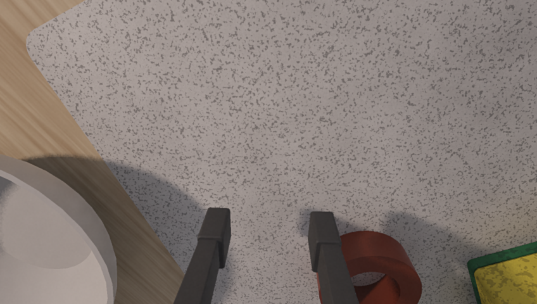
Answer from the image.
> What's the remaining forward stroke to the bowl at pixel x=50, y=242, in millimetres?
26 mm
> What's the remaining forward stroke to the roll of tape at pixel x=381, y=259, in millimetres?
7 mm
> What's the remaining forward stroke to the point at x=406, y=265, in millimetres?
6 mm
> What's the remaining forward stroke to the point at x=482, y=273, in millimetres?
13 mm
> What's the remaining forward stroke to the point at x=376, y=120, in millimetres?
28 mm
